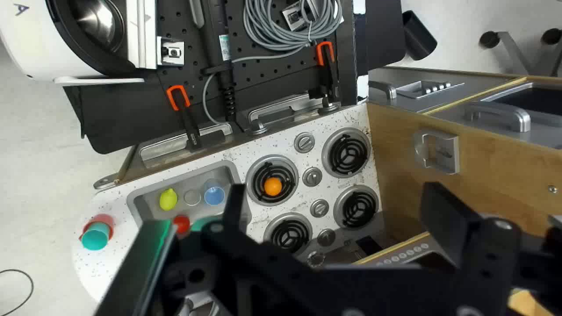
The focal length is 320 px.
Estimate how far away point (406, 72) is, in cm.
97.0
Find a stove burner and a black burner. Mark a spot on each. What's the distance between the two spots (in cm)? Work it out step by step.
Stove burner: at (290, 234), depth ~ 85.5 cm
Black burner: at (348, 150), depth ~ 81.8 cm
Offset in the image plane ~ 26.5 cm
Depth offset = 85.5 - 81.8 = 3.7 cm
Total distance = sqrt(offset in the image plane**2 + depth offset**2) = sqrt(26.5**2 + 3.7**2) = 26.8 cm
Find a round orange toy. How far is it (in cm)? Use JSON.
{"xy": [272, 185], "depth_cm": 78.6}
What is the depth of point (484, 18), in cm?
146.6
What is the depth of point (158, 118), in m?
0.548
